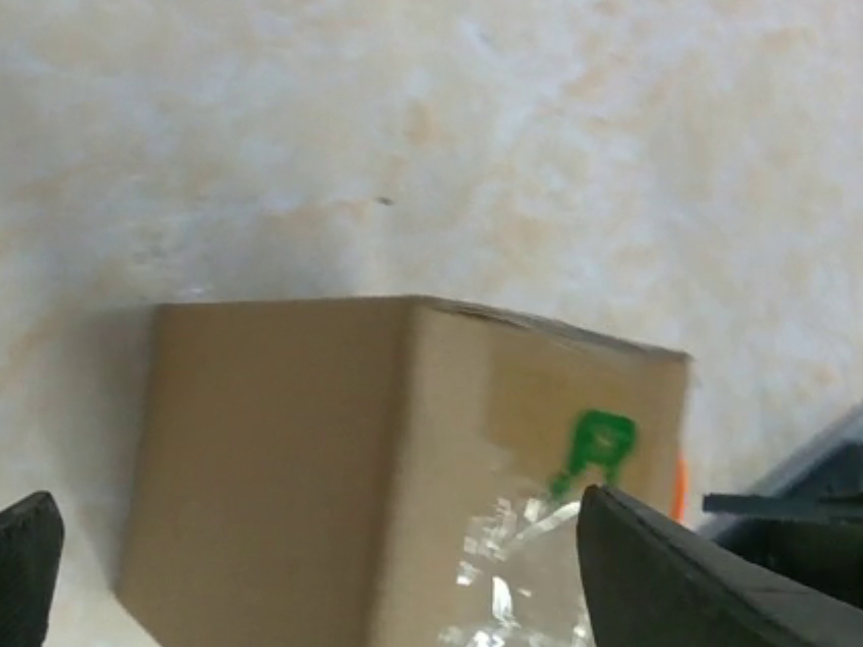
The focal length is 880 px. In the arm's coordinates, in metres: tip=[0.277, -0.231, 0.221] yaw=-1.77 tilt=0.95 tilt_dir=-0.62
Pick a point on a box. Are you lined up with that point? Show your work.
Box: at (383, 434)
Where the gripper would land, going straight down: (46, 429)
Offset right in the picture ≈ 0.035 m
Offset up in the picture ≈ 0.010 m
Picture right, in the arm's axes = (cos(yaw), sin(yaw)) = (cos(-1.77), sin(-1.77)) = (-0.198, -0.980)
Picture up, in the arm's axes = (-sin(yaw), cos(yaw)) = (0.980, -0.198)
Move = offset right * picture right + offset up * picture up = 0.035 * (-0.198, -0.980) + 0.010 * (0.980, -0.198) = (0.003, -0.036) m
New position = tip + move = (0.277, -0.231) + (0.003, -0.036) = (0.280, -0.267) m
Length of the move = sqrt(0.003^2 + (-0.036)^2) = 0.036 m
Lined up (within 0.02 m)? 0.036 >= 0.02, so no
